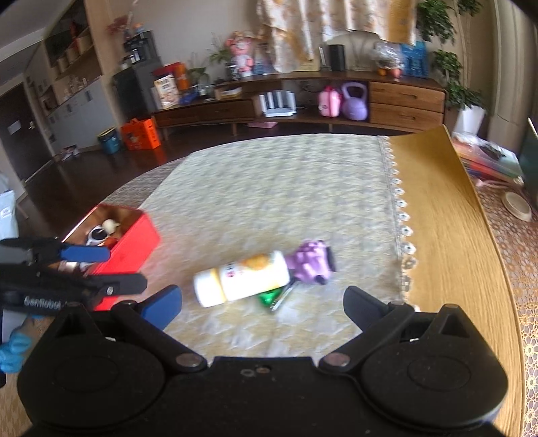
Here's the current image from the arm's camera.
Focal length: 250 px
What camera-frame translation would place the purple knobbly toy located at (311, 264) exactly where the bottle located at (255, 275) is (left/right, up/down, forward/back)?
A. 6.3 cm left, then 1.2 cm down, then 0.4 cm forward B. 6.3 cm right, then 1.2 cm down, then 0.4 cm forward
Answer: A. 6.3 cm left, then 1.2 cm down, then 0.4 cm forward
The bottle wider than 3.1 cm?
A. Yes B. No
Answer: A. Yes
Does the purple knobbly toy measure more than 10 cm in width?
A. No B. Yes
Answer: A. No
